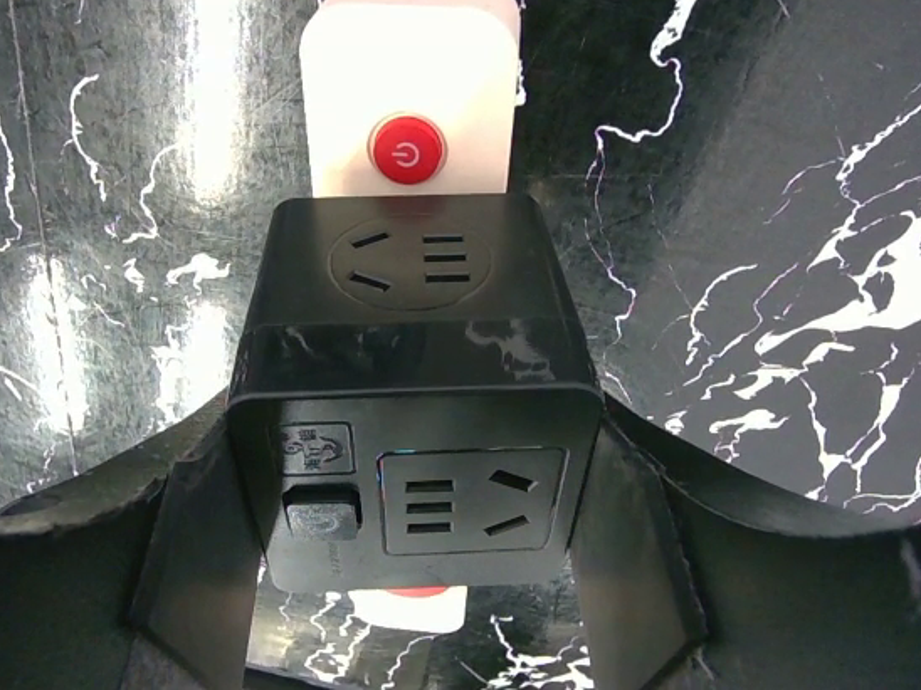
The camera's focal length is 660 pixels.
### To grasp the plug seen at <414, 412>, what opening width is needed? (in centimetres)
5.5 centimetres

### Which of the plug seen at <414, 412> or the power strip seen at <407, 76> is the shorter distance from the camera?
the plug

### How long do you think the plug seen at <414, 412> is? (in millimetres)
79 millimetres

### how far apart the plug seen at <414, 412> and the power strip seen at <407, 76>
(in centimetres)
7.2 centimetres

